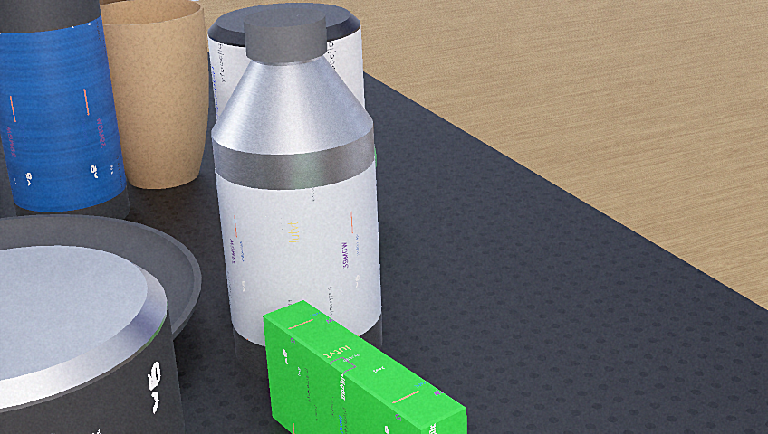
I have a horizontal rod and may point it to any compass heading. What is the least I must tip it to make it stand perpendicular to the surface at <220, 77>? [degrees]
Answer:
0
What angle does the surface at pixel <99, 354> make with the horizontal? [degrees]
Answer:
45
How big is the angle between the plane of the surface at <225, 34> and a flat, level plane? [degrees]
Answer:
44
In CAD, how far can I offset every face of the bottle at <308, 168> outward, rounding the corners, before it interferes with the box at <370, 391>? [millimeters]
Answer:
13
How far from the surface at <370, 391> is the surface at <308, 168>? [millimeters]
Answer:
90
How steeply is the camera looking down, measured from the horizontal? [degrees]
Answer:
24
